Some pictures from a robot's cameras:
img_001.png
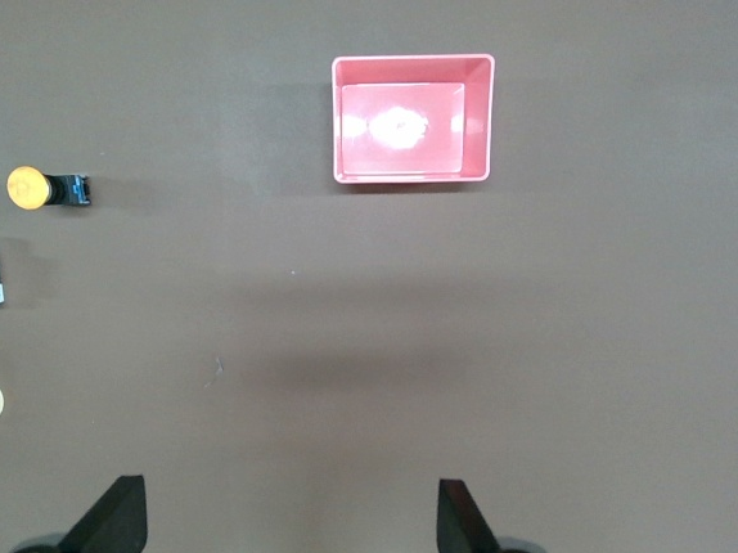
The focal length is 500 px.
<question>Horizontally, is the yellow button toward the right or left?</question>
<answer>left</answer>
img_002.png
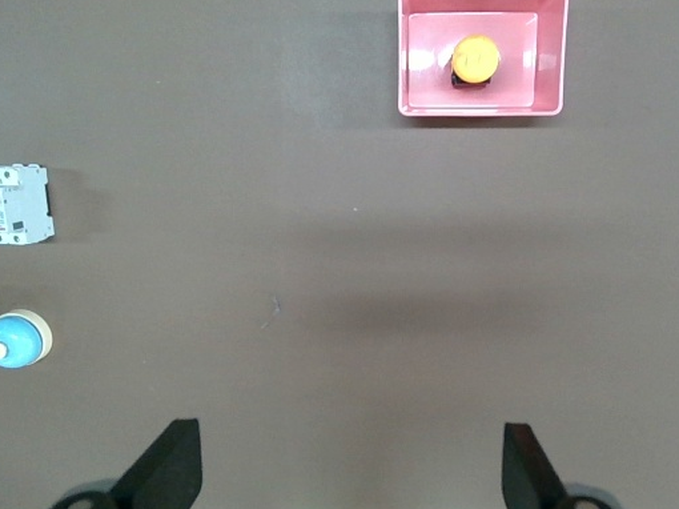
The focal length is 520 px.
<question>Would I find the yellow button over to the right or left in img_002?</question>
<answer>right</answer>
